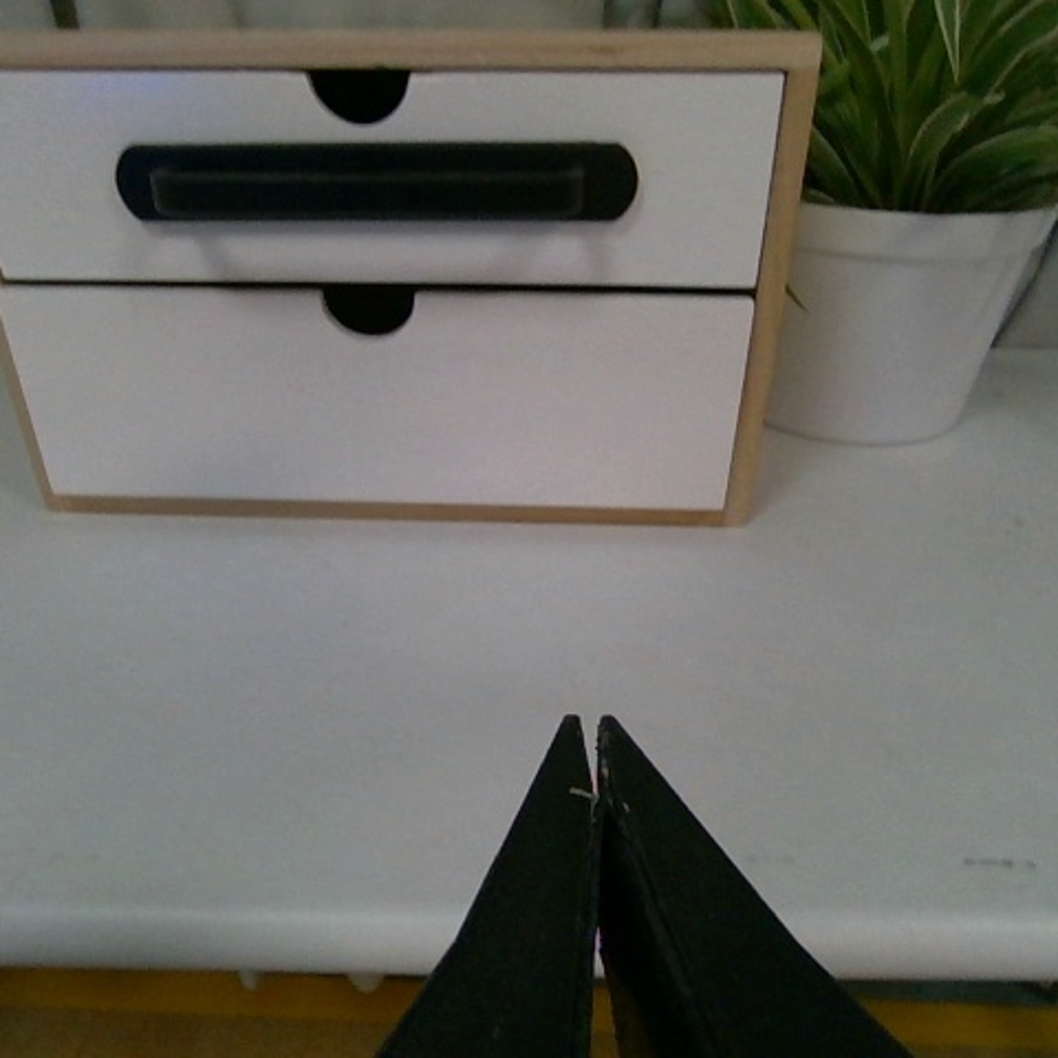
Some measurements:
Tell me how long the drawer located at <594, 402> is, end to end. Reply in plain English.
32.4cm, roughly.

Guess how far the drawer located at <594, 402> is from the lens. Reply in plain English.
About 38.9cm from the camera.

